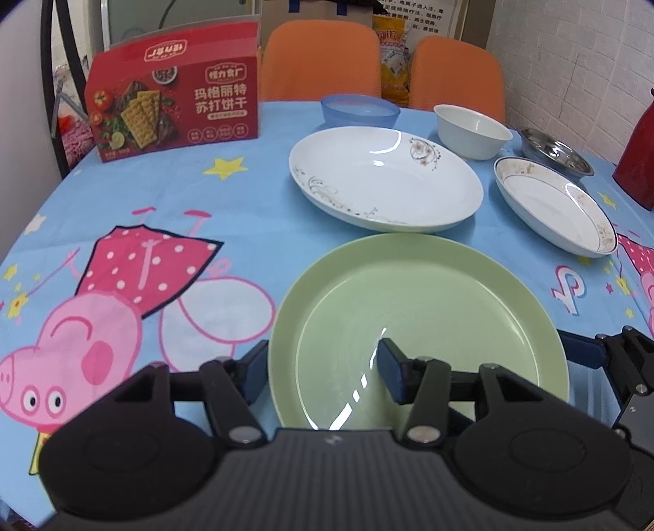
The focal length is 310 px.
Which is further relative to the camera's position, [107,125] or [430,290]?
[107,125]

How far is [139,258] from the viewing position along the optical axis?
19.9cm

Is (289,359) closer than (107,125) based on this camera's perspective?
Yes

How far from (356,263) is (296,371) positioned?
0.076 m

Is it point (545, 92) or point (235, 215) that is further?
point (545, 92)

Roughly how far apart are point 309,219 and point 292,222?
0.014 metres

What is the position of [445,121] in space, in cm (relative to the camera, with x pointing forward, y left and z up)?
(33.4, -13.7, 19.0)

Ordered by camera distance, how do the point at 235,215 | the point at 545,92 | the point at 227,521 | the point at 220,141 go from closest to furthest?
the point at 227,521, the point at 235,215, the point at 220,141, the point at 545,92

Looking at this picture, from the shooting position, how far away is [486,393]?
0.246ft

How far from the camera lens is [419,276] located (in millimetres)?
192

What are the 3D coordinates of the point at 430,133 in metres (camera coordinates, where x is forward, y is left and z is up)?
(0.407, -0.138, 0.207)

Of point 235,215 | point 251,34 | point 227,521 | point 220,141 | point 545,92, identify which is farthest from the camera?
point 545,92

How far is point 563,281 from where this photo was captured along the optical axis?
22.5cm

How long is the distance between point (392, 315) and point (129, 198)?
27.7 centimetres

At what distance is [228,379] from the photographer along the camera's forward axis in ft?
0.272

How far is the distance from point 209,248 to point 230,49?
241mm

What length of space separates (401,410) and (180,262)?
177 mm

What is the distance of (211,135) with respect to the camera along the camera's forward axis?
329 millimetres

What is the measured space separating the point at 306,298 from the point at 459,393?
98 mm

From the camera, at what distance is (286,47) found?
711 millimetres

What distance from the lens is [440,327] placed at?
17.2 centimetres

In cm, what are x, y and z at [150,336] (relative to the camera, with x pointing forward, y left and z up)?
(15.9, 11.6, -4.0)

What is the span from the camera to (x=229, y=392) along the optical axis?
0.075 metres
